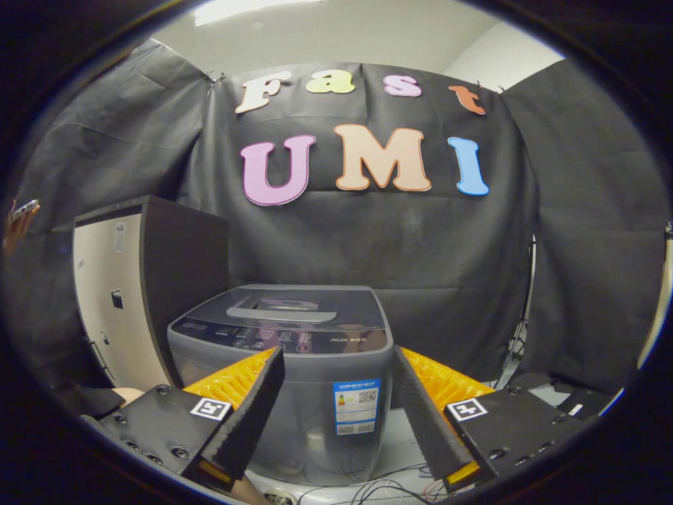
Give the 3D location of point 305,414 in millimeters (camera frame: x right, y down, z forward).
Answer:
(-50, 273, 256)

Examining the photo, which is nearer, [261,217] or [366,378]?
[366,378]

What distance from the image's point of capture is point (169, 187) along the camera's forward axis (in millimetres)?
726

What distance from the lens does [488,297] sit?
2.449 ft

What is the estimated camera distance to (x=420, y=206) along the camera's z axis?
0.75 meters

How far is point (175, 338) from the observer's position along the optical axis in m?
0.28

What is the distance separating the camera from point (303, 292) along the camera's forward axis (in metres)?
0.55

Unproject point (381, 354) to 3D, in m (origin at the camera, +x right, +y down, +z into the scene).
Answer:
(0.060, 0.156, 0.275)

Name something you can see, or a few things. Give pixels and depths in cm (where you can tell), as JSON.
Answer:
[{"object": "label sticker", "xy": [356, 407], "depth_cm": 26.9}, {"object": "tall cabinet", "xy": [137, 294]}, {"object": "small grey top-loading washing machine", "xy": [291, 351], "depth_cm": 27.5}]

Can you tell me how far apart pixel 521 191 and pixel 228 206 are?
1237 millimetres

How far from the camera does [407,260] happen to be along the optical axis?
2.470 ft

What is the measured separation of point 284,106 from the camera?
762mm

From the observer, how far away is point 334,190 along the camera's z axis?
758 millimetres

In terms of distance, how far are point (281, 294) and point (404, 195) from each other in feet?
1.79

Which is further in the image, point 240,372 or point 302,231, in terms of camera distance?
point 302,231

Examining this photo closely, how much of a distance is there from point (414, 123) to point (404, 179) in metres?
0.31

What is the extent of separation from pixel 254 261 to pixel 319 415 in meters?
0.66

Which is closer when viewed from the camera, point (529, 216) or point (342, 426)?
point (342, 426)
